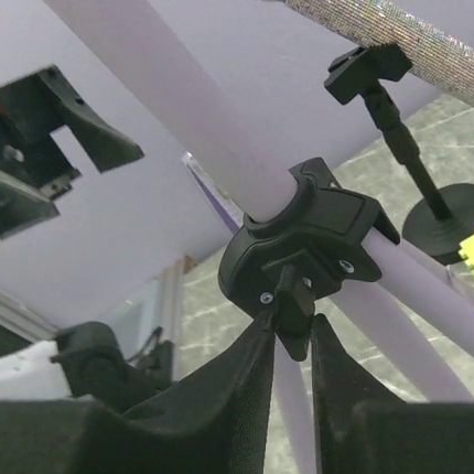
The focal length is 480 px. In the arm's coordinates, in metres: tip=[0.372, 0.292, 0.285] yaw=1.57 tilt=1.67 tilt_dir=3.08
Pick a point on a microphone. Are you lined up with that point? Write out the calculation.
Microphone: pixel (370, 22)
Spot straight below the gripper: (291, 322)
Gap right in the picture ≈ 0.044 m
Gap up in the picture ≈ 0.289 m
Picture right, in the arm's axes = (cos(yaw), sin(yaw)) = (cos(1.57), sin(1.57)) = (0.001, 1.000)
Picture up, in the arm's axes = (-sin(yaw), cos(yaw)) = (-1.000, 0.001)
Move = gap right · picture right + gap up · picture up = 0.044 · (0.001, 1.000) + 0.289 · (-1.000, 0.001) = (-0.289, 0.044) m
Goal = tip + move = (0.372, 0.292) + (-0.289, 0.044) = (0.083, 0.336) m
Length of the move = √((-0.289)² + 0.044²) = 0.292 m
Lined up (within 0.02 m)? 0.292 ≥ 0.02, so no
